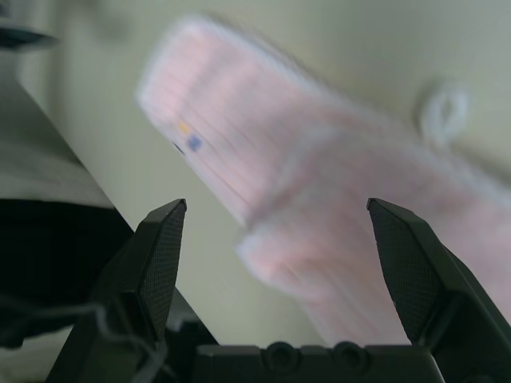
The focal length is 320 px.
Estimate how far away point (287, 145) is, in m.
0.23
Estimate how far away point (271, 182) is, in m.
0.24
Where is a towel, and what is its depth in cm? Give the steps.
Location: (319, 200)
Endpoints: (273, 287), (376, 113)
Size in the image = sqrt((376 - 273)**2 + (287 - 113)**2) = 202 px
True size ~ 14.5 cm
Depth = focal length * true size / size in the image = 320 * 14.5 / 202 = 23.0 cm
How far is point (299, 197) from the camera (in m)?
0.23
